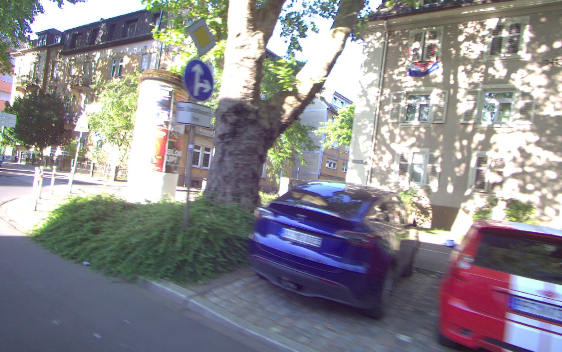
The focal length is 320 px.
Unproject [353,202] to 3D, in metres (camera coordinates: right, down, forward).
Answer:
(0.89, 0.31, 3.89)

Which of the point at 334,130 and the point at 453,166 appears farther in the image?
the point at 334,130

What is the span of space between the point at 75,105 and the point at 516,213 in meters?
37.6

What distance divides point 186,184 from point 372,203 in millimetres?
24463

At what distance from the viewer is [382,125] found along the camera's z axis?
654 inches

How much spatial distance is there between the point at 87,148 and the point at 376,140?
28006 millimetres

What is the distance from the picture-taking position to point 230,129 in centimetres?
636

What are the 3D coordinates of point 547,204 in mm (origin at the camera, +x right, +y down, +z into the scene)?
(10903, 1124, 12954)

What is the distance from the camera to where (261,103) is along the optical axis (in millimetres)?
6782

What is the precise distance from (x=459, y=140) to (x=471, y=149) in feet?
2.04

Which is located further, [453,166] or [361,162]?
[361,162]

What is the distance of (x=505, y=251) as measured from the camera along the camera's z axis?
121 inches

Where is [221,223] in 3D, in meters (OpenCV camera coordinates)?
(-1.00, 0.76, 5.31)

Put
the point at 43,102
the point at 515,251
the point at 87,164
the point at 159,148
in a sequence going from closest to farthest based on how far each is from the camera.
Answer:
the point at 515,251 → the point at 159,148 → the point at 87,164 → the point at 43,102

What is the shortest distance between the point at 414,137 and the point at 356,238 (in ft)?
45.2

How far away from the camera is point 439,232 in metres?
12.8

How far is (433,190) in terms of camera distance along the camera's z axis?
13285 mm

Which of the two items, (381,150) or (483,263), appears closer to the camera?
(483,263)

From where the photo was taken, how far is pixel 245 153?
21.0 feet

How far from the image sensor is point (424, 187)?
602 inches

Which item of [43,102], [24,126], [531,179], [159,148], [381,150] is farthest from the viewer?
[43,102]

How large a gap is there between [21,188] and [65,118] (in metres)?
23.6

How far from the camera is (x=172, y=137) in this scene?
942 cm
